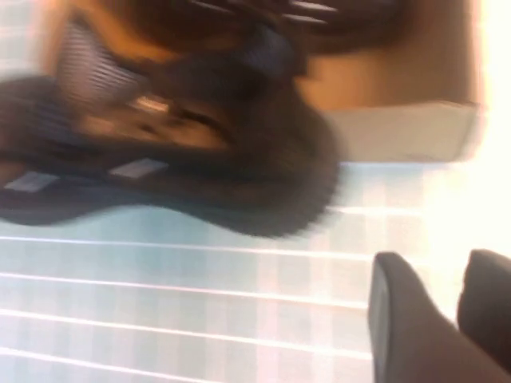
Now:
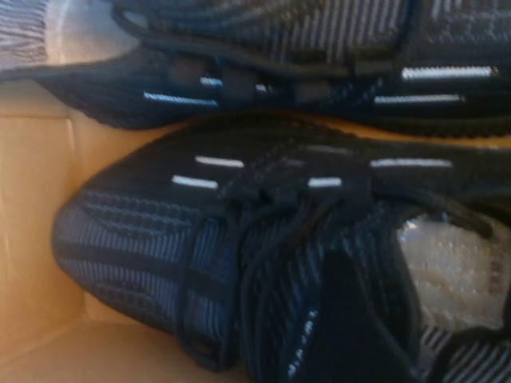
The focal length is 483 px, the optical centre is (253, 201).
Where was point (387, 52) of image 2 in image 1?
[316, 13]
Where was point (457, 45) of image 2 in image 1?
[342, 15]
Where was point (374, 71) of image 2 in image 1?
[310, 21]
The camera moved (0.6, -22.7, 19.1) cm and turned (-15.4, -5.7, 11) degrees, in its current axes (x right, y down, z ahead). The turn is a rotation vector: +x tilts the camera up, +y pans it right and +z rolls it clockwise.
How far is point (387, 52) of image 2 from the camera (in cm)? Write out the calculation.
In image 1: (316, 13)
Lens distortion: small
Without the rotation = (316, 13) rotated by (15.4, 5.7, -11) degrees = (322, -179)
Parallax in y = -179 - 52 = -231 px
Pixels from centre = -179 - 201 = -380 px
Depth = (focal length × move down - pixels from centre × move ahead) / parallax = (483 × (-22.7) - (-380) × 19.1) / (-231) = (-10964.1 - (-7258)) / (-231) = -3706.1 / (-231) = 16.0 cm
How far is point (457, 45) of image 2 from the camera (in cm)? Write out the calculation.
In image 1: (342, 15)
Lens distortion: small
Without the rotation = (342, 15) rotated by (15.4, 5.7, -11) degrees = (353, -184)
Parallax in y = -184 - 45 = -229 px
Pixels from centre = -184 - 201 = -385 px
Depth = (focal length × move down - pixels from centre × move ahead) / parallax = (483 × (-22.7) - (-385) × 19.1) / (-229) = (-10964.1 - (-7353.5)) / (-229) = -3610.6 / (-229) = 15.8 cm
